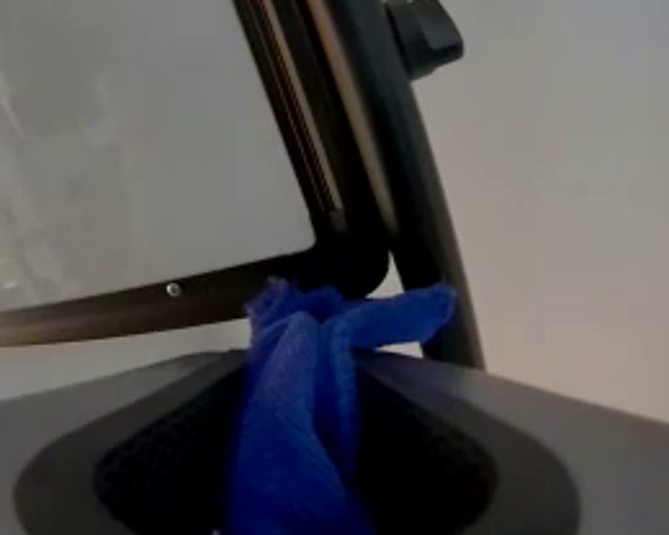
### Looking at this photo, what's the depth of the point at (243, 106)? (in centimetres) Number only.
10.6

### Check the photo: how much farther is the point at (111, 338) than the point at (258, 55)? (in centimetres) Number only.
5.1

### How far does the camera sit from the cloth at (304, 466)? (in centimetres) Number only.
9.5

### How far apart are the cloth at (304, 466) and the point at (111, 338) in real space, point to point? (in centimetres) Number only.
9.9

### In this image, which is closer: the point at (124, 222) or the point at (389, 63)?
point at (389, 63)

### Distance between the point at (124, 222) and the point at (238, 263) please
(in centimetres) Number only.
4.5

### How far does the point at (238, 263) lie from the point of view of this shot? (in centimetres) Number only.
12.9

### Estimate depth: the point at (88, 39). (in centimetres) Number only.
10.0

